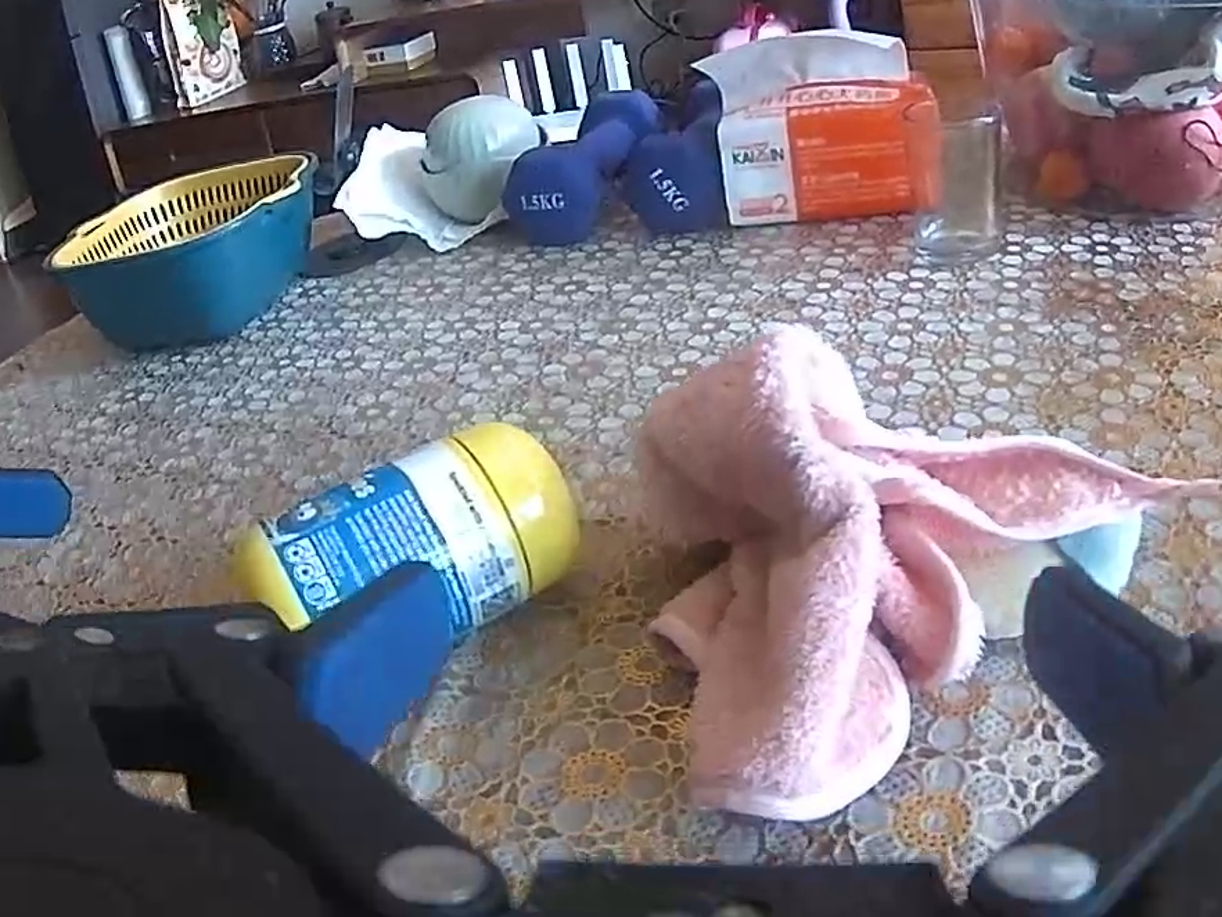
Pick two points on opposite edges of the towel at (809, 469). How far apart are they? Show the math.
Real size ≈ 11.5 cm
Opposite edges: (718, 363), (976, 664)
Size in pixels = √((976 − 718)² + (664 − 363)²) = 396 px
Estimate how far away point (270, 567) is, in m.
0.280
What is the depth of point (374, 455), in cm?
45.6
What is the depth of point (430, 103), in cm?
205.1
